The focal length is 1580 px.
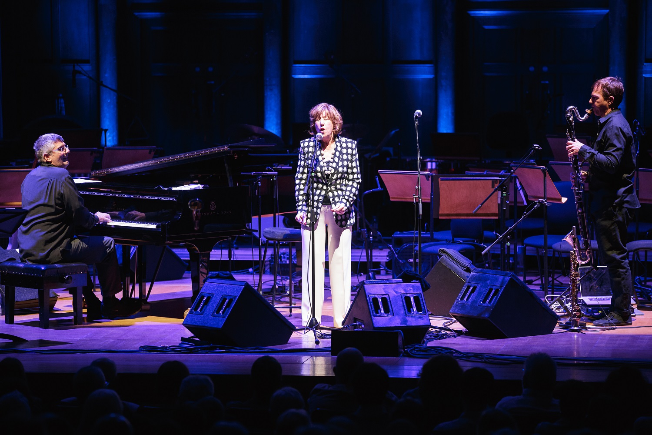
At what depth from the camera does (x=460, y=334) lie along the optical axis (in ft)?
37.6

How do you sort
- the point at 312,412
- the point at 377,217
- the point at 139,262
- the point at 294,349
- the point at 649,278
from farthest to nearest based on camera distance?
the point at 377,217, the point at 649,278, the point at 139,262, the point at 294,349, the point at 312,412

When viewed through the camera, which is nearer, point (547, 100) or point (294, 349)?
point (294, 349)

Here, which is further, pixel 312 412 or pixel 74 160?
pixel 74 160

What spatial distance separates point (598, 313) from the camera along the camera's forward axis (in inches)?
492

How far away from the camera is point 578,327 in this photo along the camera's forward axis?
11.6 m

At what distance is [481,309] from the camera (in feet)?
35.8

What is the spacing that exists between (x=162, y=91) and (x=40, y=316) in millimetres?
11722

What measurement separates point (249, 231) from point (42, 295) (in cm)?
198

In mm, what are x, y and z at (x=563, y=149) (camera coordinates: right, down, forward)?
(2374, -679, 15805)

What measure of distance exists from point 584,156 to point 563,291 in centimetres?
316

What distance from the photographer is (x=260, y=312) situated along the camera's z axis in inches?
419

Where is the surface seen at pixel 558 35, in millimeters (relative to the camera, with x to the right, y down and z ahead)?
(3306, -2590, 22500)

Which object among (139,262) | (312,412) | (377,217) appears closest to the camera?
(312,412)

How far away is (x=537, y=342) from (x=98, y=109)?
13.6 m

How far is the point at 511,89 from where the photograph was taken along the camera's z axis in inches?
899

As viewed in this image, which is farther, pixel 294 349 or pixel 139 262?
pixel 139 262

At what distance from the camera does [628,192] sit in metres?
11.5

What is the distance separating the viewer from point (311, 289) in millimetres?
11766

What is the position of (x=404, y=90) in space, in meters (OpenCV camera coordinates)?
(1.14, -1.85, 23.09)

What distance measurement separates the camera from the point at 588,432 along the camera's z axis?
5258 millimetres

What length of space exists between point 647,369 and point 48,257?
194 inches

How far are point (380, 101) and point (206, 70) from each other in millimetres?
2595
